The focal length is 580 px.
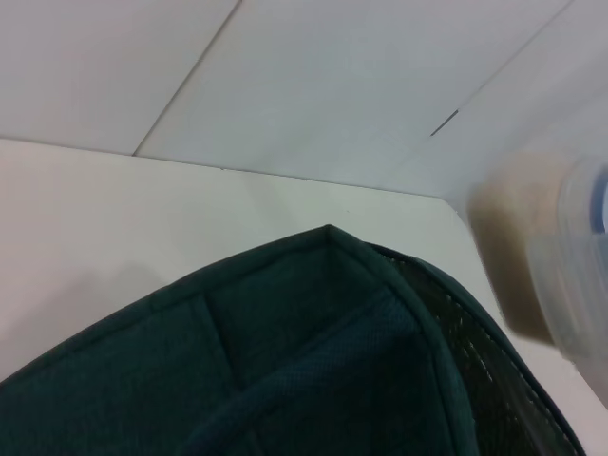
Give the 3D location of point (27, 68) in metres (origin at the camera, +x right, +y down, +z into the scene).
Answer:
(-0.168, -0.101, 0.363)

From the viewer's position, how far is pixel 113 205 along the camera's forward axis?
1.424 ft

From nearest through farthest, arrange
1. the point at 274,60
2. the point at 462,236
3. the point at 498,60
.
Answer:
the point at 274,60 → the point at 498,60 → the point at 462,236

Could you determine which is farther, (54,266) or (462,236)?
(462,236)

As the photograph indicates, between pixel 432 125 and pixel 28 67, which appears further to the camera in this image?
pixel 432 125

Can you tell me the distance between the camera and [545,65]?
2.351ft

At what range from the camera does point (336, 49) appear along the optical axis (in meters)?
0.49

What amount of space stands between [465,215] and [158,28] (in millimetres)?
793

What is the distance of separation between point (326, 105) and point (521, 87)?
31.7 centimetres

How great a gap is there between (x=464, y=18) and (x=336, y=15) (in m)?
0.16

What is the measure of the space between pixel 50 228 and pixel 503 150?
2.326 ft

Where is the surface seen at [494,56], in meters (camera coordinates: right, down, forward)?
(0.214, -0.191, 0.638)

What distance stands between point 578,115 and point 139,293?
2.597 ft

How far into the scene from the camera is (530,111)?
0.81 metres

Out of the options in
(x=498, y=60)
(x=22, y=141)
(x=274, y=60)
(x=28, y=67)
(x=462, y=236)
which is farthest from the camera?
(x=462, y=236)

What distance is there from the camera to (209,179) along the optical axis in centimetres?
54.1

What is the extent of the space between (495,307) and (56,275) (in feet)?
2.03

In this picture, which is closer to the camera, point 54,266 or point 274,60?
point 54,266

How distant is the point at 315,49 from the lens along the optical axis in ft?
1.58

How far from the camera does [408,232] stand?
30.33 inches

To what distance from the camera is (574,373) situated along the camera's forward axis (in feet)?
2.78

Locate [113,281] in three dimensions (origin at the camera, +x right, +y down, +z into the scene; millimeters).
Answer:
(-123, 34, 388)

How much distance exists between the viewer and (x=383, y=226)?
729 mm
